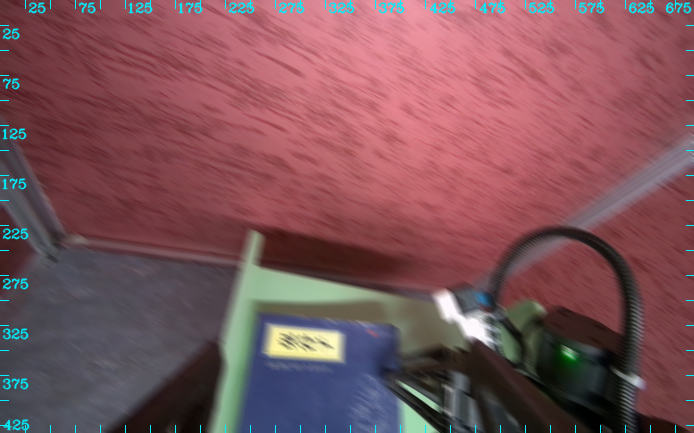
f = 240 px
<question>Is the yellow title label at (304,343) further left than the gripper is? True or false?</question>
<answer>True.</answer>
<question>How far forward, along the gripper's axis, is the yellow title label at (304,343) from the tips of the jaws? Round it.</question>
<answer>13 cm.</answer>
